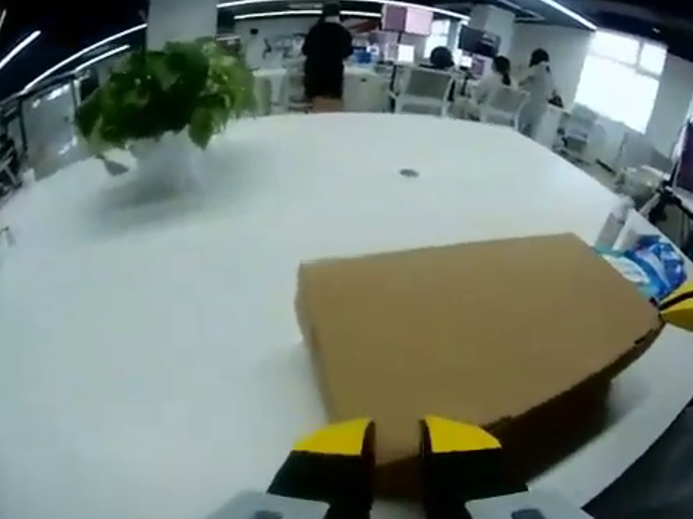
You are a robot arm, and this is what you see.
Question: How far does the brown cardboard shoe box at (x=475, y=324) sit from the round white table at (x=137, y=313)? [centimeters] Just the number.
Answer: 35.0

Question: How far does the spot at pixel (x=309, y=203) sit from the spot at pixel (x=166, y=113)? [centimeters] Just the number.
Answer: 29.2

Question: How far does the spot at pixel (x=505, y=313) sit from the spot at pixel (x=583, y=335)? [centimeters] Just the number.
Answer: 6.5

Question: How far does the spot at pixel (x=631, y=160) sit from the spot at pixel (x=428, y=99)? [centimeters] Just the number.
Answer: 329.3

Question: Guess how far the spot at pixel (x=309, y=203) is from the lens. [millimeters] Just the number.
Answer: 484

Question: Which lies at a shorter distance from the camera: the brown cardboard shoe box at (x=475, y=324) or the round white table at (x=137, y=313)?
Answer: brown cardboard shoe box

